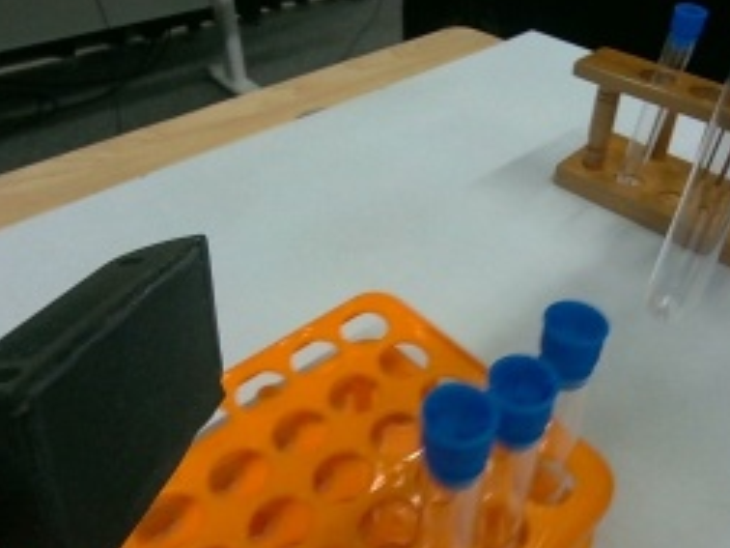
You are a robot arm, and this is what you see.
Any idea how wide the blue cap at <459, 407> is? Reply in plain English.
1.4cm
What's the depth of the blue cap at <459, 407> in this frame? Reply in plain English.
Estimated at 13.1cm.
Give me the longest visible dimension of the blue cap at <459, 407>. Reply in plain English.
2.2cm.
